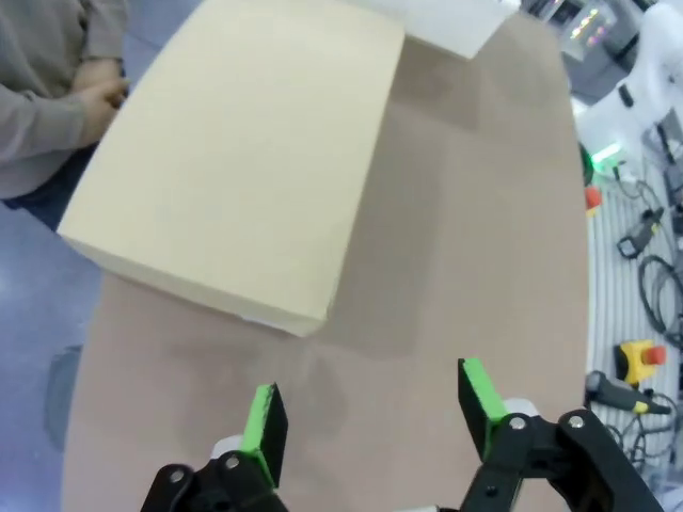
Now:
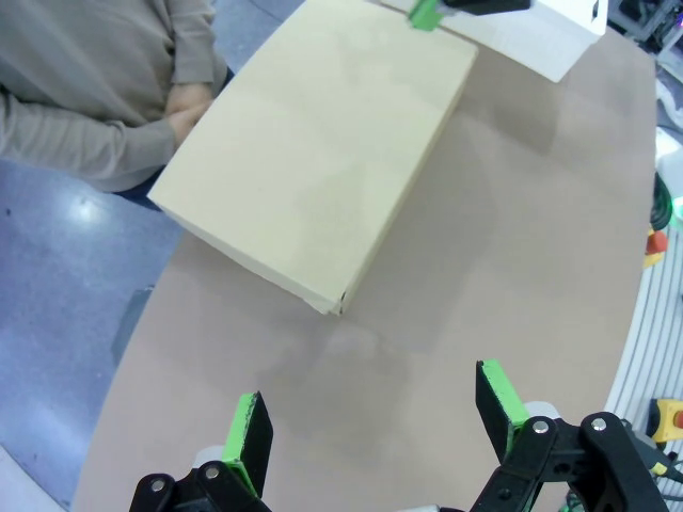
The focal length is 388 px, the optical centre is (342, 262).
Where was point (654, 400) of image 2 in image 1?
[617, 346]
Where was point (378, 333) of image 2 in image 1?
[352, 344]
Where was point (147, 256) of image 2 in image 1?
[57, 316]
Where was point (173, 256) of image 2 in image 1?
[100, 305]
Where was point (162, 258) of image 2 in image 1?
[73, 316]
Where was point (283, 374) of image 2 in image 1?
hidden
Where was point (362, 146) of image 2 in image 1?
[310, 137]
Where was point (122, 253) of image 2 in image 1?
[30, 318]
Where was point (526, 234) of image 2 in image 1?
[474, 211]
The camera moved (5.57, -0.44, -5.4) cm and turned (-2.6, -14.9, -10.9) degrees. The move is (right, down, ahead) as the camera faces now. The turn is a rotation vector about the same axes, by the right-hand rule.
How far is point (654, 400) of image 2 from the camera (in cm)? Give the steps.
Same point in image 1: (617, 346)
Lens distortion: too large to triangulate
Depth by eye ≈ 52.5 cm
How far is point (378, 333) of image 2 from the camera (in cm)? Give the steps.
Same point in image 1: (352, 344)
Lens distortion: small
With the camera's turn undone = (352, 344) rotated by (2.6, 14.9, 10.9) degrees = (440, 339)
Shift in x = 440 - 378 = 62 px
Pixels from centre = 440 - 342 = 98 px
Depth = (focal length × move right - pixels from centre × move ahead) / shift = (388 × 5.57 - 98 × (-5.4)) / 62 = (2161.16 - (-529.2)) / 62 = 2690.36 / 62 = 43.4 cm
